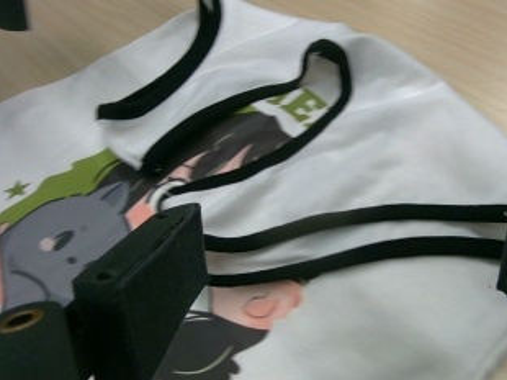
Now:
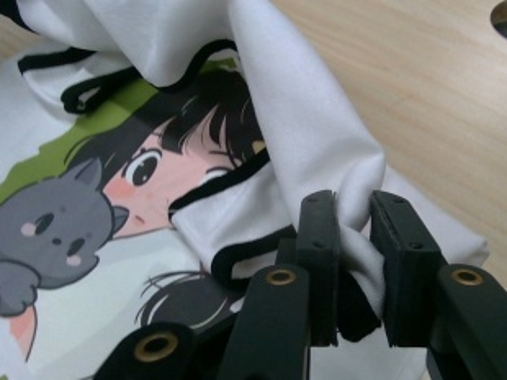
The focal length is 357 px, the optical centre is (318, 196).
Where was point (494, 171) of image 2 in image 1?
out of view
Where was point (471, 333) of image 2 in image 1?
on the gripper
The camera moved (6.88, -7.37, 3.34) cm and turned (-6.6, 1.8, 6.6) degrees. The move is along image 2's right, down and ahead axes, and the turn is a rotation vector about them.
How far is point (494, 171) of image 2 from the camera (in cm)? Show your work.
Match in image 1: out of view, so can't triangulate
Estimated depth ≈ 18.2 cm
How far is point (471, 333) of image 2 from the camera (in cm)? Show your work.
Match in image 1: it moves with the camera, so can't triangulate
Estimated depth ≈ 5.5 cm
